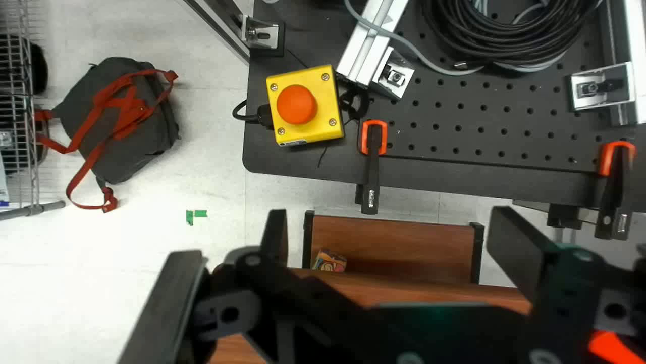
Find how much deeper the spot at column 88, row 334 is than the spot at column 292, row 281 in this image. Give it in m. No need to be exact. 1.25
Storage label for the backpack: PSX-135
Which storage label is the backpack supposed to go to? The backpack should go to PSX-135.
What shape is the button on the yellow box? Round
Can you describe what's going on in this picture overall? The camera looks down past dark gripper fingers at a black work table with rows of holes, holding clamps, coiled cables and a yellow box with a button. On the pale floor to the left are a dark bag with reddish straps and part of a wire rack. A brown wooden piece of furniture sits below the table edge.
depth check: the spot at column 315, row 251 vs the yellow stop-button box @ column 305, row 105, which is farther spot at column 315, row 251
